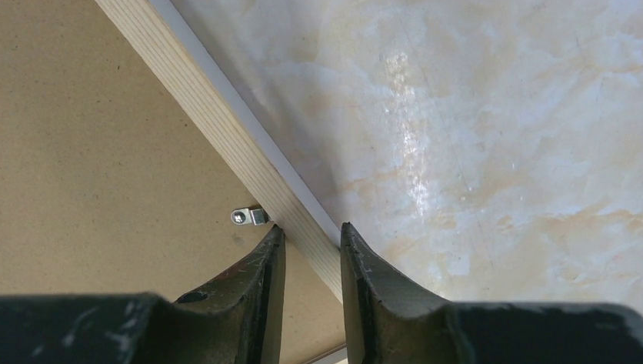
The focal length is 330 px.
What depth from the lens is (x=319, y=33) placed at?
13.2cm

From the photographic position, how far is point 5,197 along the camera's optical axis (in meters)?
0.155

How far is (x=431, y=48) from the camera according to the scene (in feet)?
0.437

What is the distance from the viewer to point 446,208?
0.522ft

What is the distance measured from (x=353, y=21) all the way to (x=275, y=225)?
0.094m

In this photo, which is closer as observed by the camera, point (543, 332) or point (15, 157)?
point (543, 332)

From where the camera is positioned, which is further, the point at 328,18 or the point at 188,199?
the point at 188,199

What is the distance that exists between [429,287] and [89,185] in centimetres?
17.5

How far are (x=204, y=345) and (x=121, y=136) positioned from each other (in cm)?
12.7

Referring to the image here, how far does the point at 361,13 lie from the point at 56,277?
19.7 cm

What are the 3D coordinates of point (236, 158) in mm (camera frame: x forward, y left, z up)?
(145, 37, 10)

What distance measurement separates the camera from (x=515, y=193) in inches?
6.13

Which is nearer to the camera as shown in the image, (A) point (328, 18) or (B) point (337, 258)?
(A) point (328, 18)

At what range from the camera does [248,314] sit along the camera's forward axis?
6.3cm

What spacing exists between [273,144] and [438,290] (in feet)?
0.380

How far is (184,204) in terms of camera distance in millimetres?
156

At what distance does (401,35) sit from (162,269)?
0.517 feet

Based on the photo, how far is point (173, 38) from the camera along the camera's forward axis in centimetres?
12.4

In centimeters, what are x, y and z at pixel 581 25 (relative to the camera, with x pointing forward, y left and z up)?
(12.9, -10.2, 6.2)

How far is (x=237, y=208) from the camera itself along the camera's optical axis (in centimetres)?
15.7

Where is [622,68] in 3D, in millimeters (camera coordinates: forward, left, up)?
(135, -124, 47)
